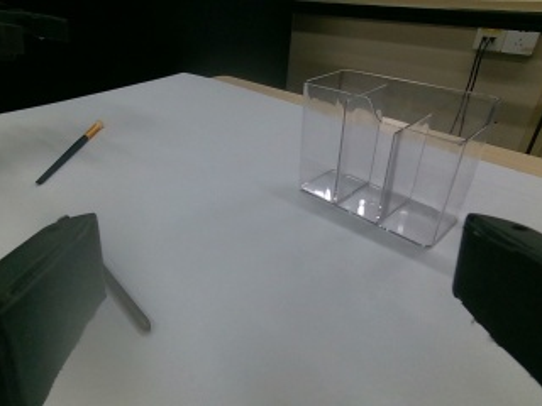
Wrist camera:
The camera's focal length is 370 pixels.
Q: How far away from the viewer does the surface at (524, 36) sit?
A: 1.218 meters.
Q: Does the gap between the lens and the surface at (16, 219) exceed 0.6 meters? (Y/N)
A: N.
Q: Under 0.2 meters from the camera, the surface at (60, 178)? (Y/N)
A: N.
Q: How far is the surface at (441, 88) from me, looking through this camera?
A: 0.280 meters.
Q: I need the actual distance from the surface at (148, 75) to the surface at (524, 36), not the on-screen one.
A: 1.198 meters.
